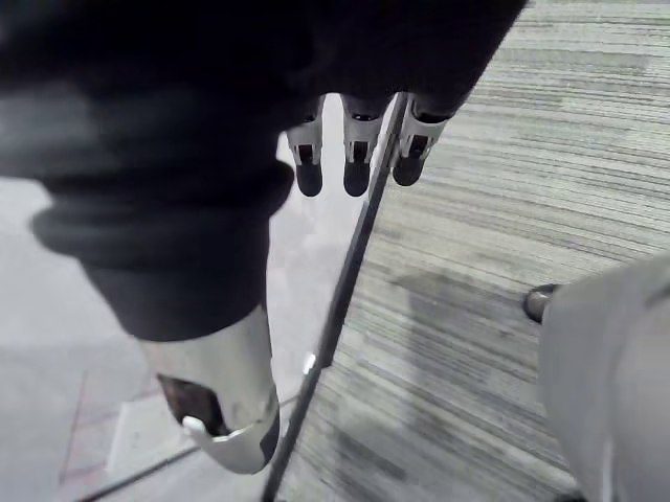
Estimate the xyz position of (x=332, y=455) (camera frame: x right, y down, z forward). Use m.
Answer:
(0.011, 0.382, 0.628)

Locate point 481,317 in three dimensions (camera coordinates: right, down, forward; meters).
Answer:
(0.261, 0.092, 0.535)

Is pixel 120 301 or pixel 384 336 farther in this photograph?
pixel 384 336

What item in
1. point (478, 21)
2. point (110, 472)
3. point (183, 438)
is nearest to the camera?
point (478, 21)

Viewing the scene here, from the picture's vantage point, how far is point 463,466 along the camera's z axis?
20.26 inches

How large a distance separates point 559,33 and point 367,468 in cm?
84.3

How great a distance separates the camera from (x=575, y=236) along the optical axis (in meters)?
0.490

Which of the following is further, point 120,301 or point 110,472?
point 110,472

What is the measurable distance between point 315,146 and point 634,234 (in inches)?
21.91

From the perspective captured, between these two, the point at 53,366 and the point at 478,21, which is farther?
the point at 53,366

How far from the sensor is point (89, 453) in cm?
29.1

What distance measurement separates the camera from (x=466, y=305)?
54.9 centimetres

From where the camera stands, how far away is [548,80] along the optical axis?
1.762ft

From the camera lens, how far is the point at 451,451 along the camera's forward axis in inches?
20.74

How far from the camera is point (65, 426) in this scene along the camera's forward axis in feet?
0.877

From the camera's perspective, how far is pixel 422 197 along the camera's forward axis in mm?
614

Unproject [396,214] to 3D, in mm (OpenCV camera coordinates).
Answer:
(140, -97, 636)

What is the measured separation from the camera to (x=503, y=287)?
52.6 cm

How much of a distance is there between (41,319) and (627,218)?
70.2 centimetres

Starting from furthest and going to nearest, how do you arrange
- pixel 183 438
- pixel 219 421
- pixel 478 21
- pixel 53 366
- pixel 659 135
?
pixel 659 135, pixel 183 438, pixel 53 366, pixel 219 421, pixel 478 21

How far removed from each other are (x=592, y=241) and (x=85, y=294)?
64.0 centimetres

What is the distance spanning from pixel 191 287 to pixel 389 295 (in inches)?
22.88

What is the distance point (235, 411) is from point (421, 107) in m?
0.103
